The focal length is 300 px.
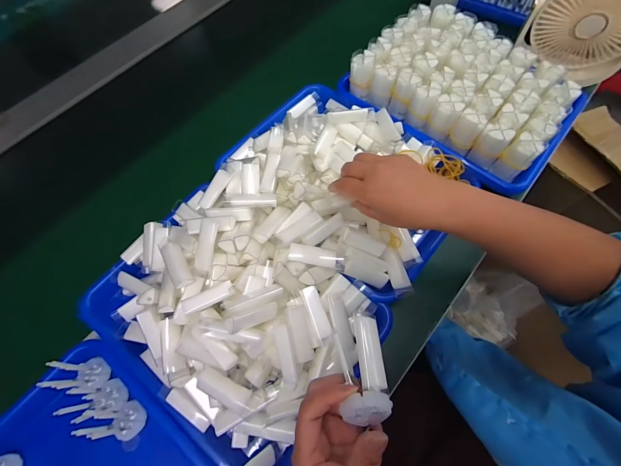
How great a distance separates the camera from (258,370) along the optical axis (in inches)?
12.21

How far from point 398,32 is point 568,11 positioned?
25.2 cm

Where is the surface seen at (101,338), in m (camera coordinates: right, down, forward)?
(-0.251, 0.126, 0.359)

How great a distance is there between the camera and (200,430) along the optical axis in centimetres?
31.5

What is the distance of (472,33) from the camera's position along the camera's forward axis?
0.471 meters

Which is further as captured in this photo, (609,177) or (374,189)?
(609,177)

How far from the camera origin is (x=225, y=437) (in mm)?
321

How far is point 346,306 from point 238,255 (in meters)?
0.134

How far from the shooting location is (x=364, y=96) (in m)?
0.492

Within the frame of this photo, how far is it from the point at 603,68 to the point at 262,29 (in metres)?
0.917

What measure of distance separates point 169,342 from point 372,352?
22.7 centimetres

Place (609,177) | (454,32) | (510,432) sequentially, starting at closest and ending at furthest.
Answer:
(510,432) → (454,32) → (609,177)

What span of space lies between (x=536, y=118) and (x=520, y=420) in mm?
367

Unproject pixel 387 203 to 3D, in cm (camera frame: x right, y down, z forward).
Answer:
(8.1, -3.1, 31.4)

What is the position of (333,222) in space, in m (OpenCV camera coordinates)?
(0.029, -0.013, 0.367)

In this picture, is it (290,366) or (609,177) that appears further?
(609,177)

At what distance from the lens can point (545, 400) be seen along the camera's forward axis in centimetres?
24.7

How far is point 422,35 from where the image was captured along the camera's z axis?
1.529ft

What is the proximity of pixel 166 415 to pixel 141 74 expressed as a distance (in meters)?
0.893

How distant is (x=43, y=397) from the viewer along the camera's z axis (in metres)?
0.357

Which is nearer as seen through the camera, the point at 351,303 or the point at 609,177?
the point at 351,303

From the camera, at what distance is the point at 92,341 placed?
1.172 feet

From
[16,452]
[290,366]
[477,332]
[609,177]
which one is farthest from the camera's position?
[477,332]
